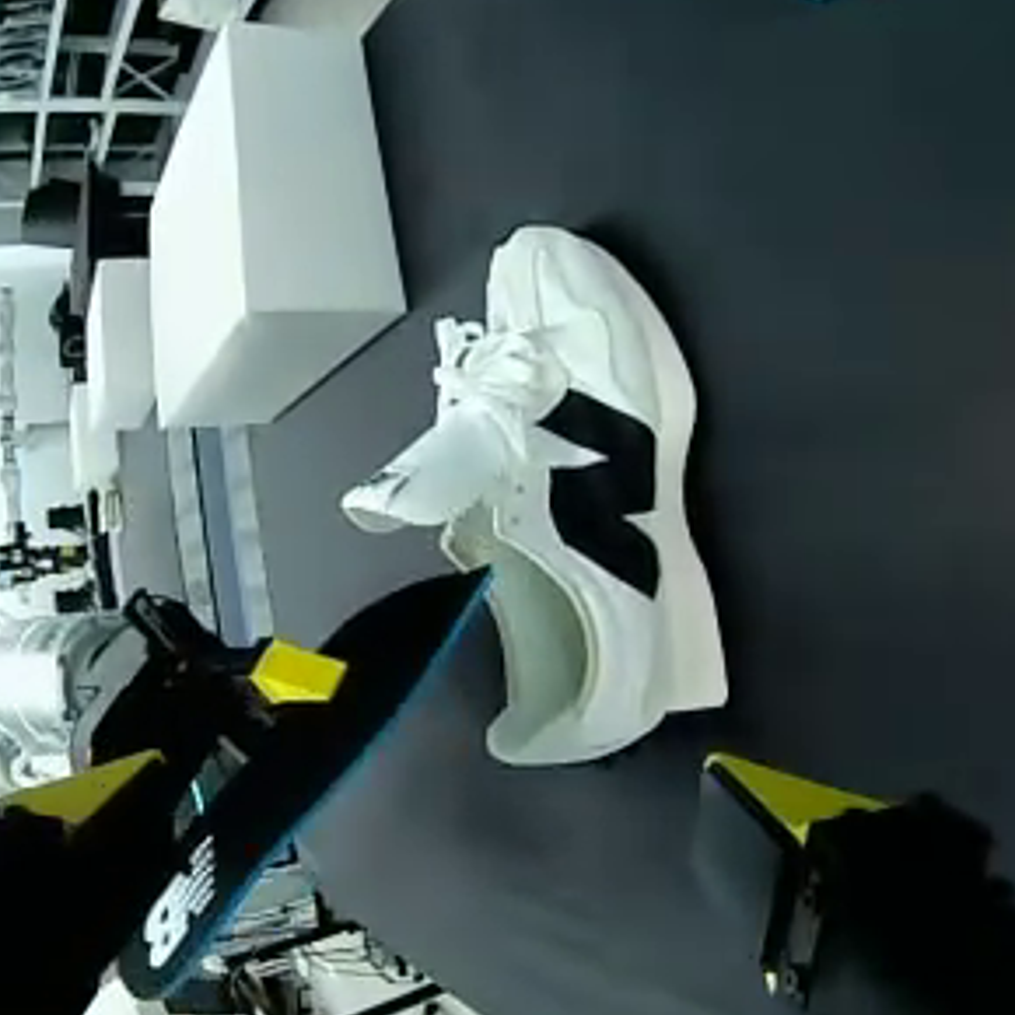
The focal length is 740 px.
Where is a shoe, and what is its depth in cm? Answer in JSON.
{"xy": [544, 470], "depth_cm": 33.8}
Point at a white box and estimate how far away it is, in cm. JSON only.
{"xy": [271, 218], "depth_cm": 53.8}
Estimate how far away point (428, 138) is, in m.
0.548
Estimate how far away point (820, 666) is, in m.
0.308
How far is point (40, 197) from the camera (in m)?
3.902
